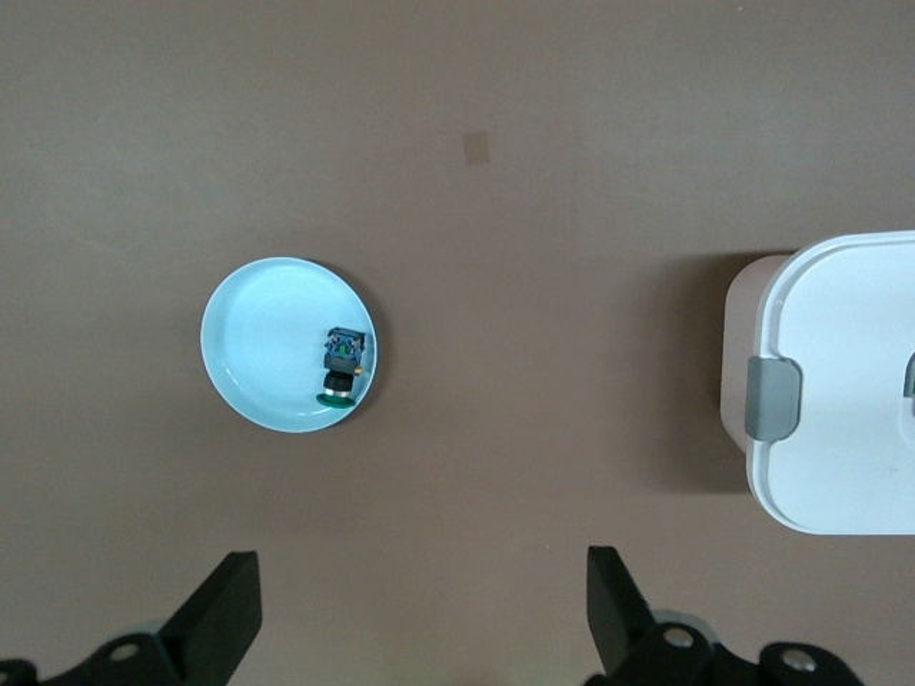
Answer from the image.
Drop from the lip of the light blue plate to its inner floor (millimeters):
15
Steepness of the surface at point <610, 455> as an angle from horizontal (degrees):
0
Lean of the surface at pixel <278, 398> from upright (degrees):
87
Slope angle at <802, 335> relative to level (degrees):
1
